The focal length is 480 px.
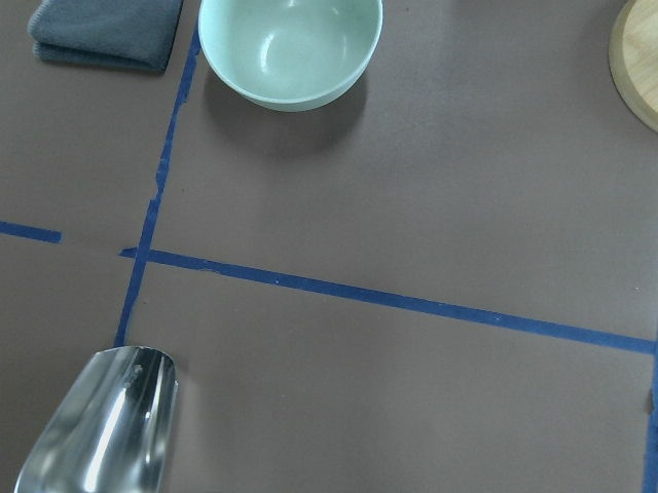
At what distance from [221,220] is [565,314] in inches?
10.88

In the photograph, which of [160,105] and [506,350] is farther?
[160,105]

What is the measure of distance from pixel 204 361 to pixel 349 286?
12.7 cm

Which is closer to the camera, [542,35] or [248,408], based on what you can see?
[248,408]

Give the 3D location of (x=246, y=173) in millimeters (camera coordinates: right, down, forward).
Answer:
(-69, -59, 391)

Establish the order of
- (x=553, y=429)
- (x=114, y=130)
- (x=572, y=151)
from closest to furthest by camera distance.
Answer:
(x=553, y=429)
(x=572, y=151)
(x=114, y=130)

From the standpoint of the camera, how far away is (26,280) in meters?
0.392

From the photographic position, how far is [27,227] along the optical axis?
39.9 cm

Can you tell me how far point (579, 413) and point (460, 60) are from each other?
0.289 meters

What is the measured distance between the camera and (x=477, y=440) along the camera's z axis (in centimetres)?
34.8

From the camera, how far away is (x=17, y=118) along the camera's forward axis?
1.359 ft

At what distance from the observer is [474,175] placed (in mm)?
377

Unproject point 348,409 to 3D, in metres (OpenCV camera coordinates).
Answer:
(0.013, 0.124, 0.358)

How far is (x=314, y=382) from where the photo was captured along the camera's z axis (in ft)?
1.189

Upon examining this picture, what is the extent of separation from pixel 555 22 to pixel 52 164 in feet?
1.440

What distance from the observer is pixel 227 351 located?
0.371 m

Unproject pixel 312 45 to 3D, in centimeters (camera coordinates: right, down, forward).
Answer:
(-1.5, -16.6, 39.5)

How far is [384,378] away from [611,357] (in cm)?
16.7

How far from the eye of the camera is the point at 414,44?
1.304 ft

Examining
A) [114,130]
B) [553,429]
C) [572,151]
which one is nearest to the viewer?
[553,429]

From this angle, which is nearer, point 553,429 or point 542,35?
point 553,429

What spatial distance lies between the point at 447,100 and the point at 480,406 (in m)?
0.241

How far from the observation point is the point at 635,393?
344 millimetres
